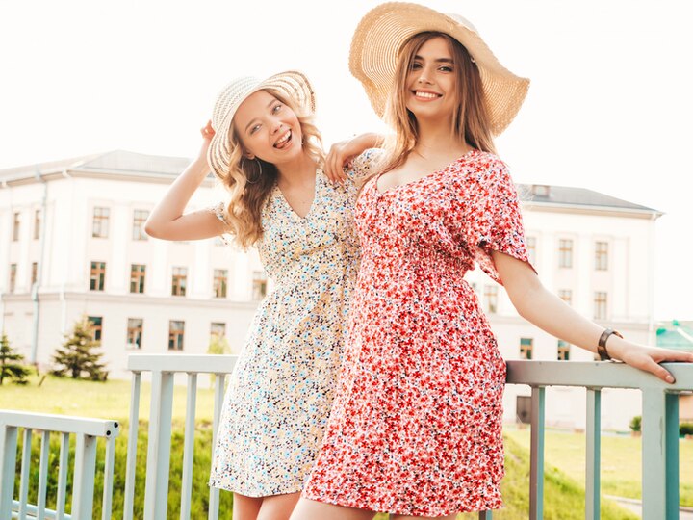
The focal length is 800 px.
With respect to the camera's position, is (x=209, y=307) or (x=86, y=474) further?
(x=209, y=307)

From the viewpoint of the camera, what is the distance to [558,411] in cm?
2922

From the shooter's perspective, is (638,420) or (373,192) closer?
(373,192)

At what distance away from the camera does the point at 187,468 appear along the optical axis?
7.54 ft

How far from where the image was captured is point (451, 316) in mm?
1439

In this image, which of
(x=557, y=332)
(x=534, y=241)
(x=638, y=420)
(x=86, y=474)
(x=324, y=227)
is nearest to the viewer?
(x=557, y=332)

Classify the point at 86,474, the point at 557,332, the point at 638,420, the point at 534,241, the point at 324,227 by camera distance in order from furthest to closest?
the point at 534,241 → the point at 638,420 → the point at 86,474 → the point at 324,227 → the point at 557,332

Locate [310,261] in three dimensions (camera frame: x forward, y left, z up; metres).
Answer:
(1.71, 0.08, 0.00)

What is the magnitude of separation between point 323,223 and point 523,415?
97.0ft

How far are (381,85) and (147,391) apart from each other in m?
25.3

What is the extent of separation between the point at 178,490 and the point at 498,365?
1449 centimetres

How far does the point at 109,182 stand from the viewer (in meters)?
28.0

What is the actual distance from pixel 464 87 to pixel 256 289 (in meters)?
26.9

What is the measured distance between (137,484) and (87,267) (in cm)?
1373

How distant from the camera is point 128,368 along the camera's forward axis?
236 cm

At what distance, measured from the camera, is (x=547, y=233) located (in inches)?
1161

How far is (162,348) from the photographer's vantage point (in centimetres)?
2769

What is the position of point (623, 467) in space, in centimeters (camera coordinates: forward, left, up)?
(2667, -924, -692)

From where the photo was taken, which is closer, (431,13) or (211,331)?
(431,13)

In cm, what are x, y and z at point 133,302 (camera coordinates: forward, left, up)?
(2758, 736, -148)

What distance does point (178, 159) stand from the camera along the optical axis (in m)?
30.3

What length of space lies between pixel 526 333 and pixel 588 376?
95.4 ft

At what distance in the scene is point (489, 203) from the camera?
1.45 metres
